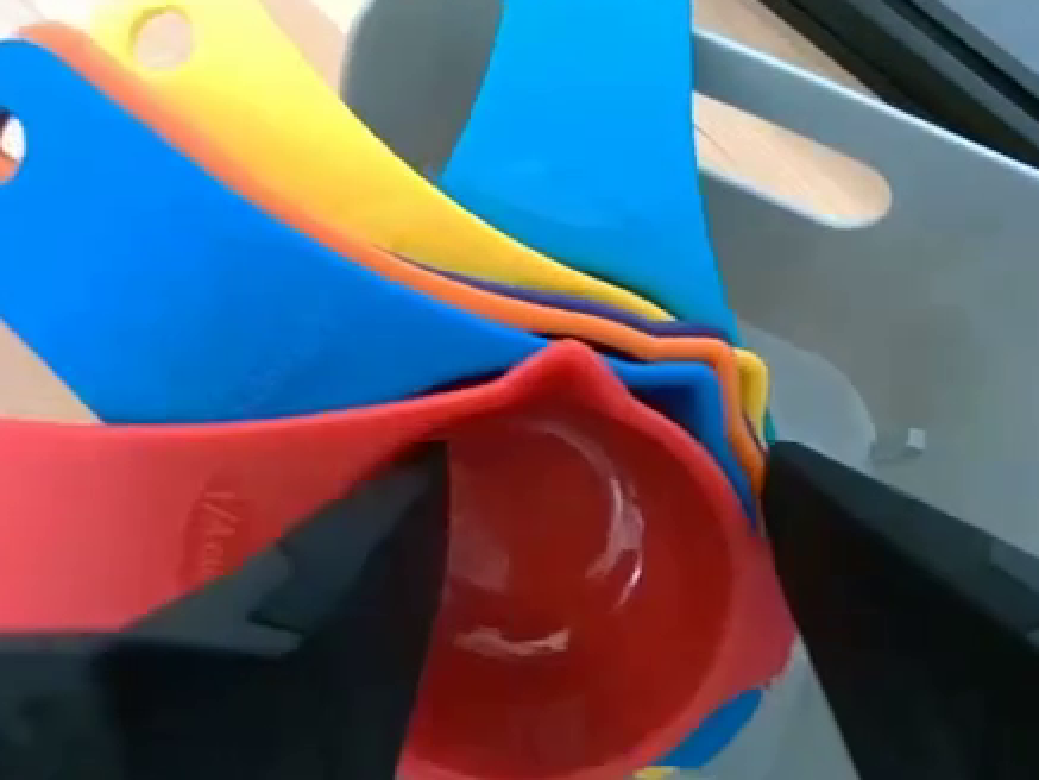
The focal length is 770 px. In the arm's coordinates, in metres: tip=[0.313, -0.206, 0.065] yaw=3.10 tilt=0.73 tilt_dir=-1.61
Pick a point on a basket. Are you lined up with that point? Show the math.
Basket: at (975, 262)
Spot straight below the gripper: (616, 487)
Offset right in the image ~ 0.066 m
Offset up in the image ~ 0.043 m
Image right, in the arm's axes = (cos(yaw), sin(yaw)) = (cos(3.10), sin(3.10)) = (-0.999, 0.042)
Image up, in the arm's axes = (-sin(yaw), cos(yaw)) = (-0.042, -0.999)
Move = offset right * image right + offset up * image up = 0.066 * (-0.999, 0.042) + 0.043 * (-0.042, -0.999) = (-0.068, -0.040) m
Target = tip + move = (0.313, -0.206) + (-0.068, -0.040) = (0.245, -0.246) m
Distance to move = sqrt((-0.068)**2 + (-0.040)**2) = 0.079 m
Lined up (within 0.02 m)? 0.079 >= 0.02, so no
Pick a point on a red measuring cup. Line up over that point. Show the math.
Red measuring cup: at (548, 552)
Spot straight below the gripper: (616, 487)
Offset right in the image ~ -0.010 m
Offset up in the image ~ -0.008 m
Image right, in the arm's axes = (cos(yaw), sin(yaw)) = (cos(3.10), sin(3.10)) = (-0.999, 0.042)
Image up, in the arm's axes = (-sin(yaw), cos(yaw)) = (-0.042, -0.999)
Move = offset right * image right + offset up * image up = -0.010 * (-0.999, 0.042) + (-0.008) * (-0.042, -0.999) = (0.010, 0.008) m
Target = tip + move = (0.313, -0.206) + (0.010, 0.008) = (0.323, -0.198) m
Distance to move = sqrt(0.010**2 + 0.008**2) = 0.013 m
Lined up already (within 0.02 m)? 0.013 < 0.02, so yes
